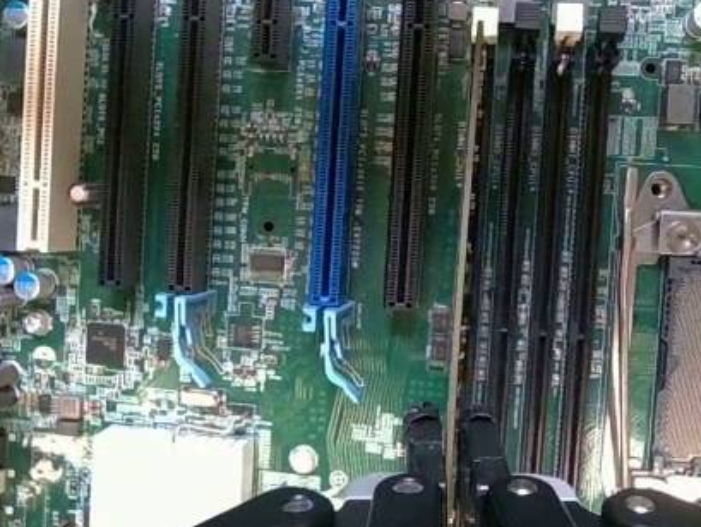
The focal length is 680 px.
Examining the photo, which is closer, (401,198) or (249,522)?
(249,522)

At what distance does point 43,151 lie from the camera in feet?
0.616

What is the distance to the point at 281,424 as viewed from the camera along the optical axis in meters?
0.197

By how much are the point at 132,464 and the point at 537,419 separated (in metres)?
0.113

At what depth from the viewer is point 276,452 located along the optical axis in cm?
19.7

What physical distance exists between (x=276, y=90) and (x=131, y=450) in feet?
0.359

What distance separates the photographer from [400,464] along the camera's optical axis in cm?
19.1

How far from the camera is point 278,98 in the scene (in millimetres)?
192

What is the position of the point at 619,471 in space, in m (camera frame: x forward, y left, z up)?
(0.178, -0.073, -0.056)

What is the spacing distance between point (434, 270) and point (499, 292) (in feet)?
0.062

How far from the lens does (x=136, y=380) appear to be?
20.3 cm

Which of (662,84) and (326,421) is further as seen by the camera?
(326,421)

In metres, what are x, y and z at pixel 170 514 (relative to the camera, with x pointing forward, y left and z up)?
(0.194, 0.050, -0.070)

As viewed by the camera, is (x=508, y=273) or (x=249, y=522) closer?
(x=249, y=522)

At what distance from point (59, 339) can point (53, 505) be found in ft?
0.165

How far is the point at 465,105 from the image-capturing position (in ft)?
0.601

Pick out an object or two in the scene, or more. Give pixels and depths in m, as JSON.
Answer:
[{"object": "ram", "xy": [463, 239], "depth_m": 0.177}, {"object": "green motherboard", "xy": [263, 169], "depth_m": 0.194}]

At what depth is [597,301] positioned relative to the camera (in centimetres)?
17.8
